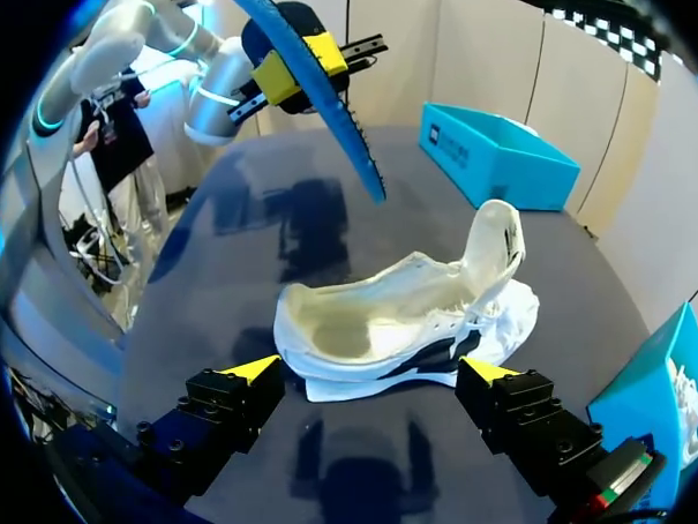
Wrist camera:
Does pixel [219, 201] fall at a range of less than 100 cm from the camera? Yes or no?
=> Yes
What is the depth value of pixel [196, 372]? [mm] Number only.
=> 231
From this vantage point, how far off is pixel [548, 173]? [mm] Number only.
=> 362
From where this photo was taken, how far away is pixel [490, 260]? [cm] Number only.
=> 17
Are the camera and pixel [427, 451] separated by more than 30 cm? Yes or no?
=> No
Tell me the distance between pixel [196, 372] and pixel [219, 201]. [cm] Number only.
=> 38
